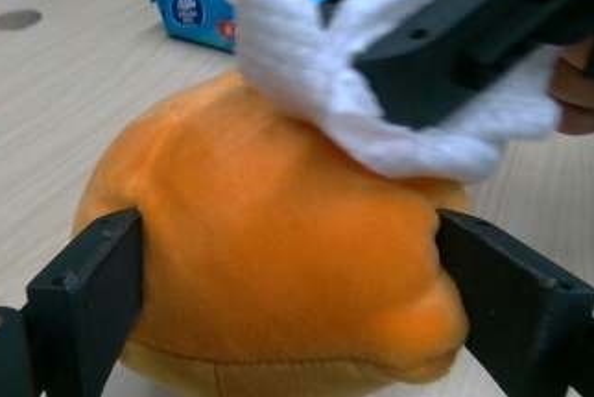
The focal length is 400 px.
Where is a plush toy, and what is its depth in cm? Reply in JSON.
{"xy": [303, 311], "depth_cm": 7.7}
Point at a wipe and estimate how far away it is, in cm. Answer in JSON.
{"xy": [296, 52], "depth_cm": 7.0}
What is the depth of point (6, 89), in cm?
31.7
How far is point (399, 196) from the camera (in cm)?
7.8
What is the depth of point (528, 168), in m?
0.26
